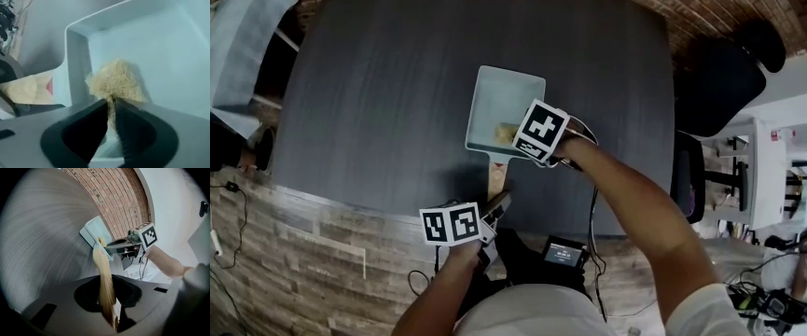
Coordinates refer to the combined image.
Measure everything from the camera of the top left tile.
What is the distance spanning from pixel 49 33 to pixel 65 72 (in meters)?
0.130

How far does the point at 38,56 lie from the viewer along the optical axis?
198 mm

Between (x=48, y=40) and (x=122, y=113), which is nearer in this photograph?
(x=122, y=113)

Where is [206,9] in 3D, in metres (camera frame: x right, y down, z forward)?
(0.133, -0.084, 0.082)

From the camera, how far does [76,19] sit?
0.586ft

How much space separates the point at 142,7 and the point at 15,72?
232mm

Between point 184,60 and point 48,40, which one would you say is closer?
point 184,60

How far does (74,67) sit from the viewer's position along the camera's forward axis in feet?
0.451

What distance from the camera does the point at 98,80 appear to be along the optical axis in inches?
5.00

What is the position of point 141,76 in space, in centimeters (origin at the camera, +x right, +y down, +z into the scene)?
(4.5, -0.8, 13.2)

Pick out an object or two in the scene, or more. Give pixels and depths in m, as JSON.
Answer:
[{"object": "tan scrubber", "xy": [114, 77], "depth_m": 0.123}]

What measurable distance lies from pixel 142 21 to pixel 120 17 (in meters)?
0.036

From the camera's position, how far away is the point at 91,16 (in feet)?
0.391

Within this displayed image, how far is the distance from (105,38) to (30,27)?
0.734ft

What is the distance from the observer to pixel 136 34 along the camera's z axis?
13.9cm

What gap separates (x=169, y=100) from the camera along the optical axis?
11.9 centimetres

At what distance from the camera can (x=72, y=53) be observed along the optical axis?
0.454 feet

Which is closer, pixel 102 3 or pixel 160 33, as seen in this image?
pixel 160 33
